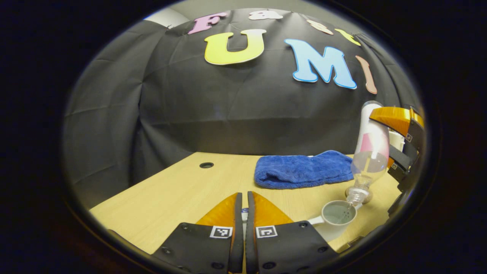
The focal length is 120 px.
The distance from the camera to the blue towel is 327mm.
